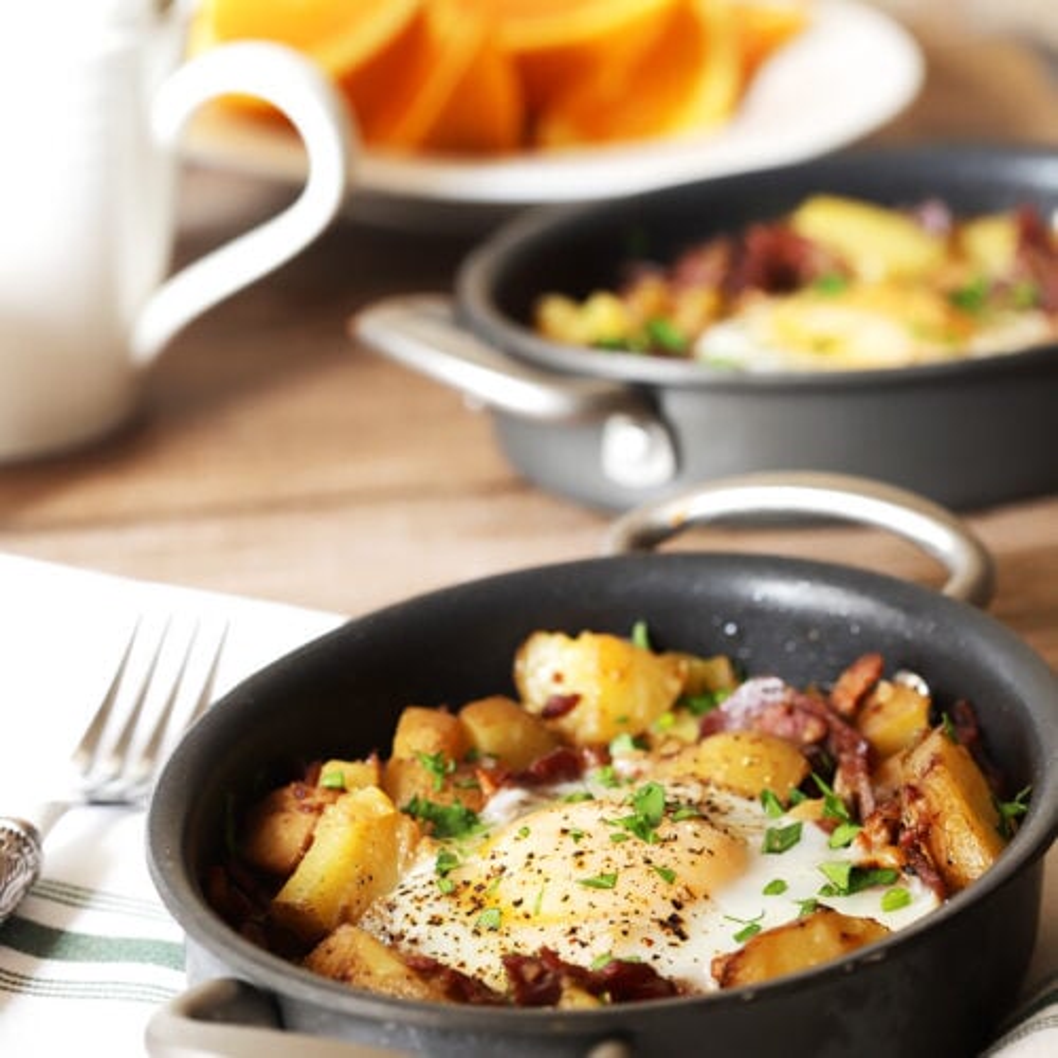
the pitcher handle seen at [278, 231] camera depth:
0.822 meters
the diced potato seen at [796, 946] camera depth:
0.521 meters
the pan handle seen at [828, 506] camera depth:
0.658 meters
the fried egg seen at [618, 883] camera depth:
0.548 meters
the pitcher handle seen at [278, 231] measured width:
0.046 meters
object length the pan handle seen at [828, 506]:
0.069 meters
